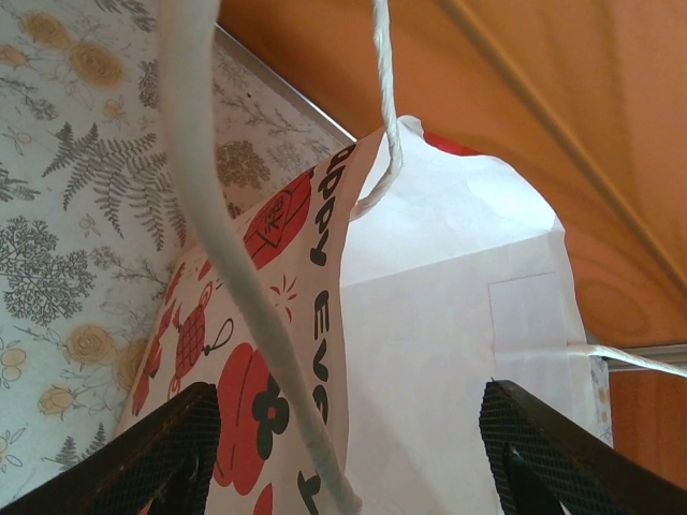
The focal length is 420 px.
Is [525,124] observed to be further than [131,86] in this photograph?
Yes

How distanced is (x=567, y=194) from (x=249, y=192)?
0.418 metres

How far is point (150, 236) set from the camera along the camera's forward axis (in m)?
0.342

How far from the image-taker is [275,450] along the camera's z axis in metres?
0.142

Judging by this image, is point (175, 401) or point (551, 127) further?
point (551, 127)

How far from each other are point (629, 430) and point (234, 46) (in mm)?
939

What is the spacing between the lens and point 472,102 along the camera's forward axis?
1.558 feet

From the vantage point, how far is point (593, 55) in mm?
398

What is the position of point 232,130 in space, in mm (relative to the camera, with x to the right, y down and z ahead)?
(-112, -126, 417)

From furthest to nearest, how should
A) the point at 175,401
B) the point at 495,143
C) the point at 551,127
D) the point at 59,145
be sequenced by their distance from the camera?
the point at 495,143, the point at 551,127, the point at 59,145, the point at 175,401

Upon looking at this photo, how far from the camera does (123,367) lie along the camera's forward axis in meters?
0.306

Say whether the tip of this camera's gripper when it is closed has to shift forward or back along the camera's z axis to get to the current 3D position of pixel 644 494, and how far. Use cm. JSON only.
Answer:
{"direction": "back", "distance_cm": 4.3}

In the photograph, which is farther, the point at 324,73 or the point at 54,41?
the point at 324,73

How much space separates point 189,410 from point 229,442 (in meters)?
0.098

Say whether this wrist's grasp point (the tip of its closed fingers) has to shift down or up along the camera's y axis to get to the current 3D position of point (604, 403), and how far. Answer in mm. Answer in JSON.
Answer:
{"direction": "down", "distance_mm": 245}

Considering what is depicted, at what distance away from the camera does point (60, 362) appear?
0.283 metres

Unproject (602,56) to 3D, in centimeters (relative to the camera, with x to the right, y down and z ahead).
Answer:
(24.8, -19.2, 39.7)

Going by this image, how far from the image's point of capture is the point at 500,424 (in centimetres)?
8.7

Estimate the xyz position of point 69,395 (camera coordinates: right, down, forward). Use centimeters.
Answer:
(-18.6, 9.4, 28.1)

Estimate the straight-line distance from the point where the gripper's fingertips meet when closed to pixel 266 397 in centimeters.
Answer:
7.0

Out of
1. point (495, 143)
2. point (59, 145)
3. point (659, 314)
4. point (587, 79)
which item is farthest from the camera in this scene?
point (659, 314)

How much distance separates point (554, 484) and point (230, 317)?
15.7cm

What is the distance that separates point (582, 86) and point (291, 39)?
312 mm

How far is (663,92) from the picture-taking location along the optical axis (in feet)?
1.352

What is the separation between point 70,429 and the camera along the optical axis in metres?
0.276

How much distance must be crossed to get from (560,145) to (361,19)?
273 millimetres

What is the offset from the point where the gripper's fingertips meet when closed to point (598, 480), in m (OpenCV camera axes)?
(0.032, -0.003, -0.040)
